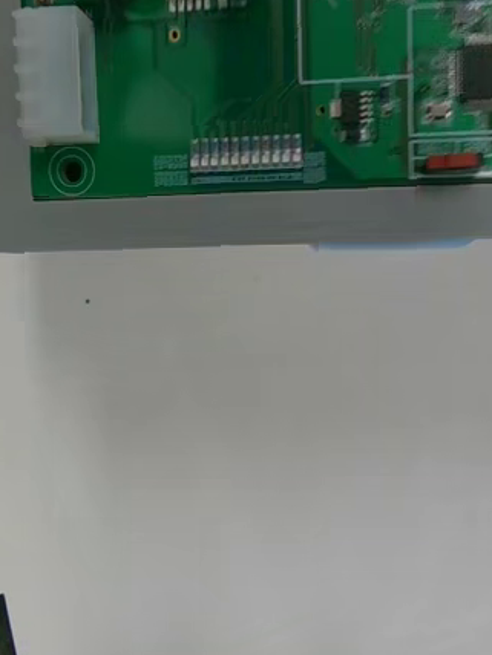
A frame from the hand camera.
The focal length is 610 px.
Q: Point 451,218 is how far from the camera (millimetres)? Roughly is fine.
A: 111 mm
Q: Point 262,398 is how far from the camera (millimetres)? Roughly is fine.
A: 270 mm
Q: The board at pixel 308,17 is how far from the camera (millimetres)? Roughly is fine.
A: 111 mm
Q: Point 98,424 is how far from the camera (millimetres)? Roughly is fine.
A: 284 mm
Q: Point 204,273 is how far from the camera (millimetres)? Roughly is fine.
A: 269 mm
Q: Point 216,369 is how far from the camera (millimetres)? Roughly is fine.
A: 272 mm
